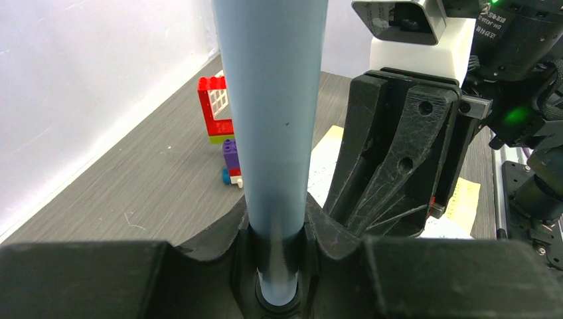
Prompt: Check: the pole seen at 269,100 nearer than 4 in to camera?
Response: yep

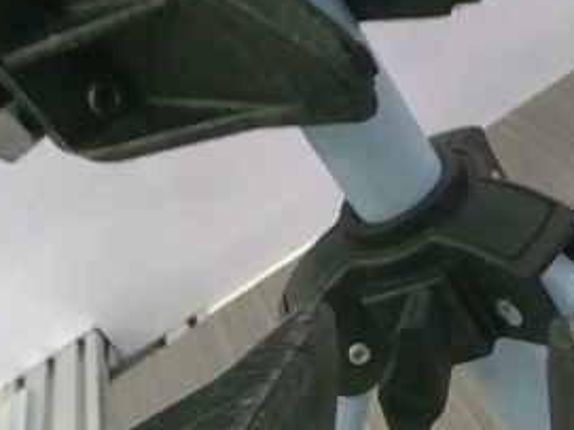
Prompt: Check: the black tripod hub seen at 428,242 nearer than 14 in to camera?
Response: yep

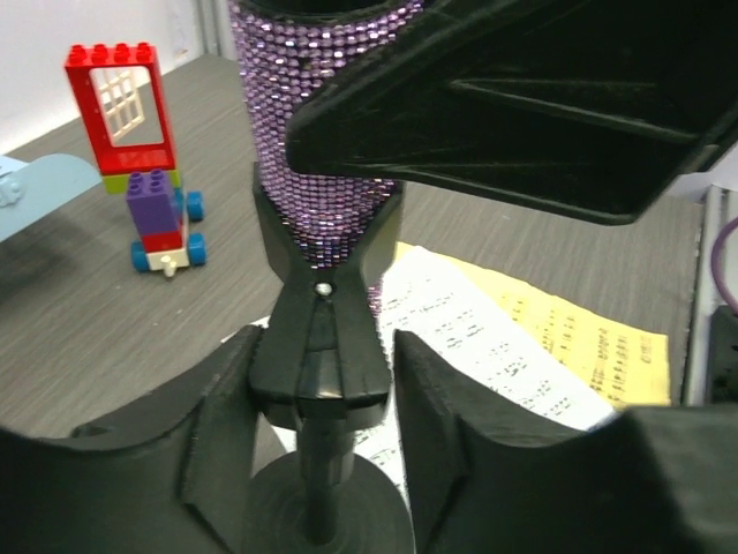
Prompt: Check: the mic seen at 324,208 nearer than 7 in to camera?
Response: yep

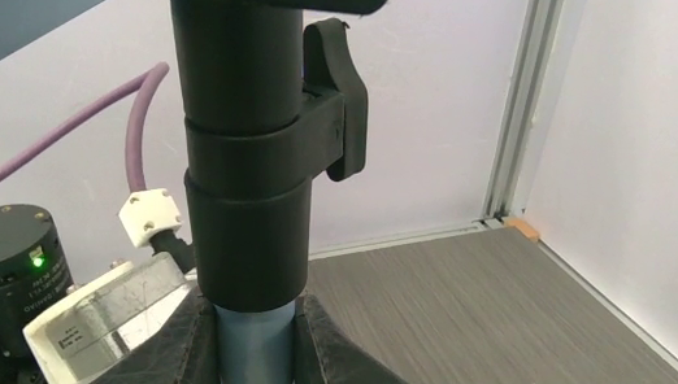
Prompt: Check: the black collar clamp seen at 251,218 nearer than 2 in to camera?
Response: nope

